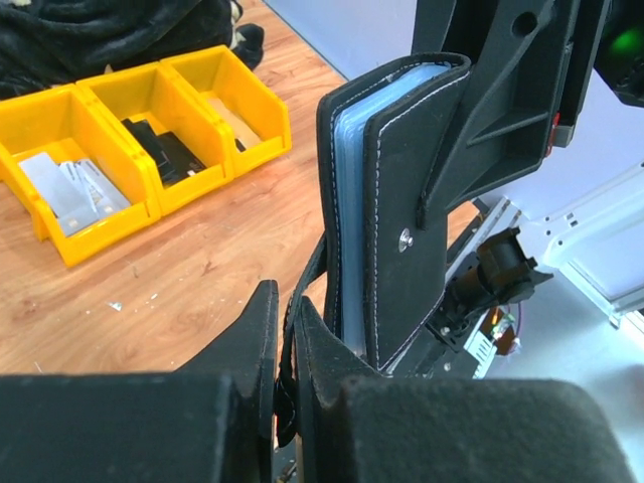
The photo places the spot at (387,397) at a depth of 3.4 cm.
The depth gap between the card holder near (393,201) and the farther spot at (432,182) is 2.2 cm.
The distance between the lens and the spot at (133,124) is 56.4 cm.
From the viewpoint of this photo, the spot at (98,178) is 51.0 cm away.
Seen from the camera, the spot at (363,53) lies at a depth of 92.2 cm.
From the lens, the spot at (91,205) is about 48.4 cm away.
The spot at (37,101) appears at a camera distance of 45.4 cm.
